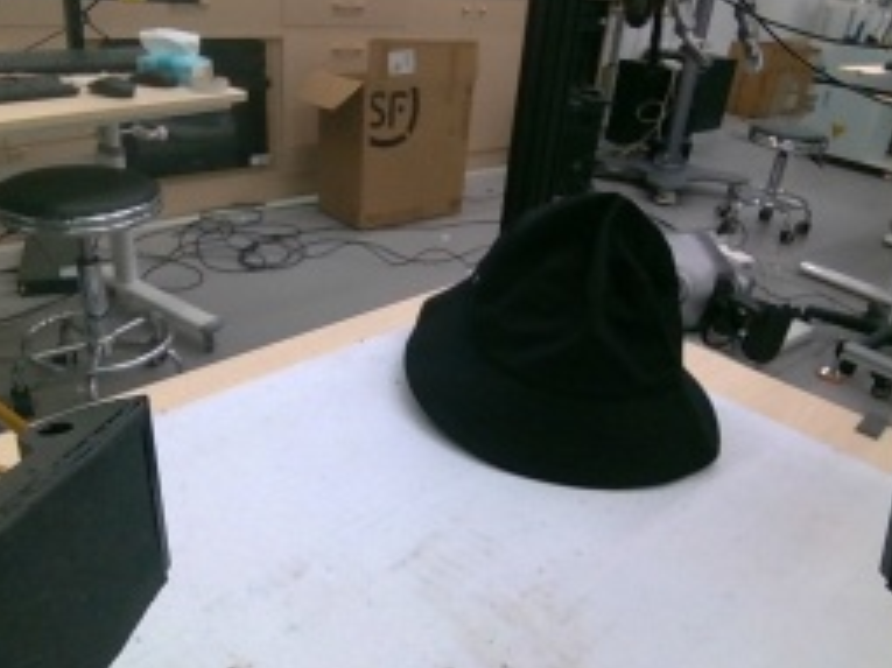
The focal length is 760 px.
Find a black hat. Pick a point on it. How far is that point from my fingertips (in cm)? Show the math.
Where the fingertips would meet: at (512, 438), depth ≈ 11.4 cm
Black hat: at (554, 382), depth ≈ 57.5 cm
Ahead = object depth - fingertip depth = 57.5 - 11.4 = 46.1 cm
Right of the fingertips ≈ 7.0 cm
Down from the fingertips ≈ -1.2 cm
Straight-line distance = sqrt(ahead^2 + right^2 + down^2) = sqrt(46.1^2 + 7.0^2 + (-1.2)^2) = 46.6 cm
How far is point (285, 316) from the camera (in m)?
2.180
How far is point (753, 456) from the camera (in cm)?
61.8
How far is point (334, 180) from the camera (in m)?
2.873
